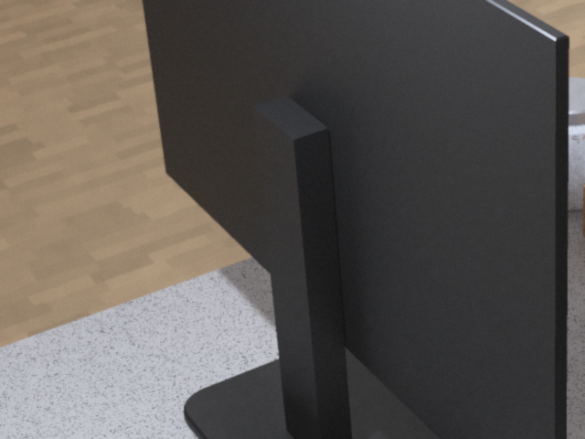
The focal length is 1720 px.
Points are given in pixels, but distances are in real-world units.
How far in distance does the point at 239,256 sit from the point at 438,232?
2080 mm

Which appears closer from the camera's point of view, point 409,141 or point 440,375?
point 409,141

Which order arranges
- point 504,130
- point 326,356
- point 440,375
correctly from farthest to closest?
point 326,356 > point 440,375 > point 504,130

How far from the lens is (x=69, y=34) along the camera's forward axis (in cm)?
391.2

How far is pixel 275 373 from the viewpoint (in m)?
1.319

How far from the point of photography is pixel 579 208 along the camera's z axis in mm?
1491

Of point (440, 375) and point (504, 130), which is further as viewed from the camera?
point (440, 375)

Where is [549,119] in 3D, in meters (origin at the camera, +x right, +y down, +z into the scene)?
(0.127, -0.050, 0.849)

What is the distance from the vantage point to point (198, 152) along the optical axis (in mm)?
1316

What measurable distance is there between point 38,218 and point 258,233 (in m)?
2.030

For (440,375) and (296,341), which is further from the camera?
(296,341)

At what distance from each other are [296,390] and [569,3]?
108.94 inches

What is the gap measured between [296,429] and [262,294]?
212 millimetres

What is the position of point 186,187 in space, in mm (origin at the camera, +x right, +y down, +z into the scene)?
(-85, -25, 1369)

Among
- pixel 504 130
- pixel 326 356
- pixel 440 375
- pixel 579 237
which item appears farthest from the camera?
pixel 579 237

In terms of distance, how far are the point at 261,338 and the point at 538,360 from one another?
466 millimetres

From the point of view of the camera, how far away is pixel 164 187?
3295 millimetres

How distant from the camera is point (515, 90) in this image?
87.0 centimetres

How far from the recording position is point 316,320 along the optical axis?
115.2 centimetres

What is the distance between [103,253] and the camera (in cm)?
311.3

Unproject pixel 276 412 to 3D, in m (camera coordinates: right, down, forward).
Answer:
(-0.012, 0.143, 1.279)

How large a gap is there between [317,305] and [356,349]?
44 millimetres

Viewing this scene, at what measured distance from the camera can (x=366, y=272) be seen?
110.7cm
